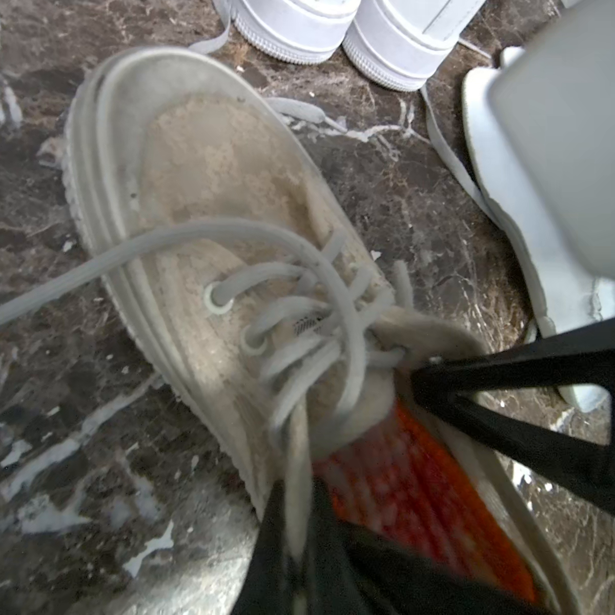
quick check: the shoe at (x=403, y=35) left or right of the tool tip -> right
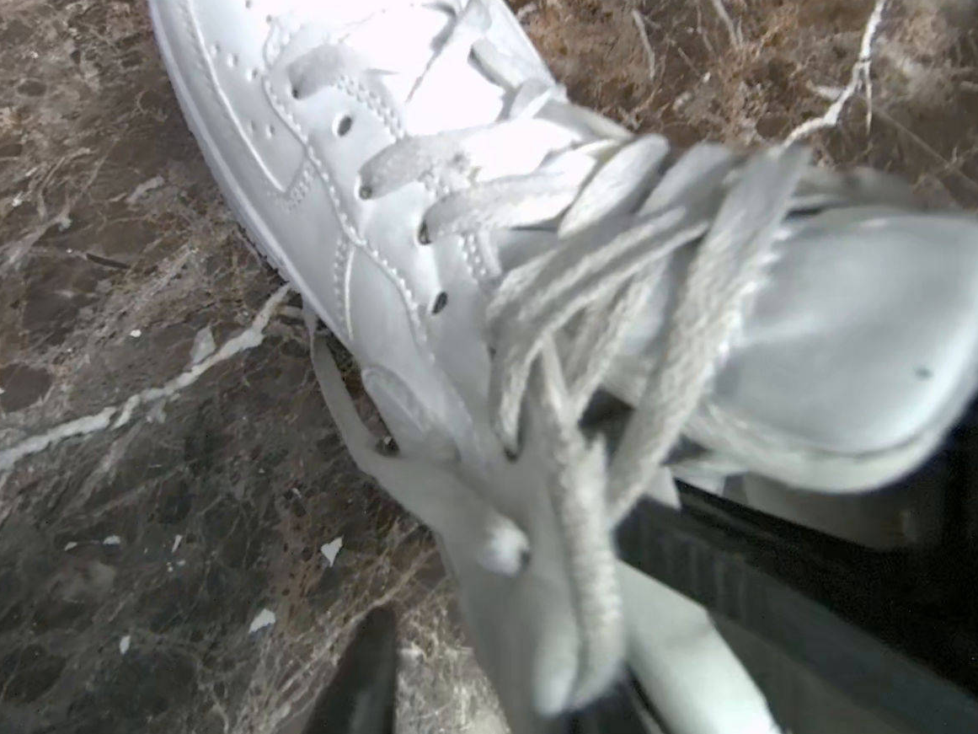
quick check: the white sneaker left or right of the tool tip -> right
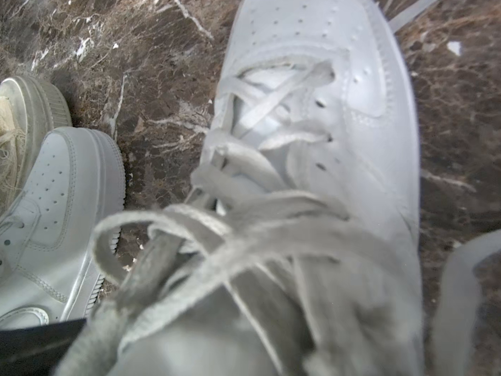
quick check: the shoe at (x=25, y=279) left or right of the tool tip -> left
